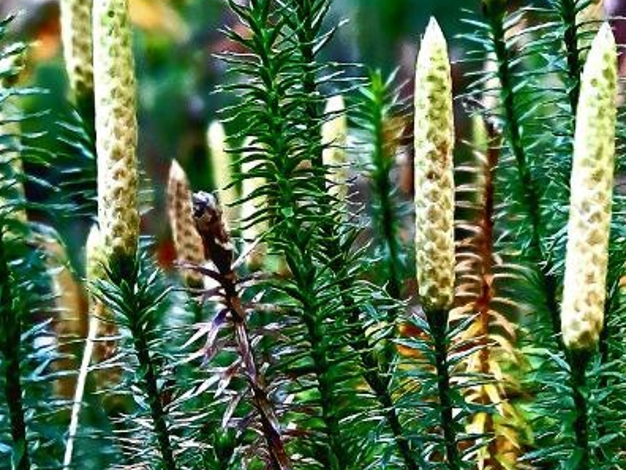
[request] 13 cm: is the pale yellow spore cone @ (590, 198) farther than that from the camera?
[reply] Yes
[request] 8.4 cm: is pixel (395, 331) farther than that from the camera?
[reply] Yes
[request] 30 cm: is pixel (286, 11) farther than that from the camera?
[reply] No
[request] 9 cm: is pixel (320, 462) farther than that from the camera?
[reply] Yes
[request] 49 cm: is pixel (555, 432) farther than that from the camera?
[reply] No
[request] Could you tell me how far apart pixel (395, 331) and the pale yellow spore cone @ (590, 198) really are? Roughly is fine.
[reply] 0.03 m
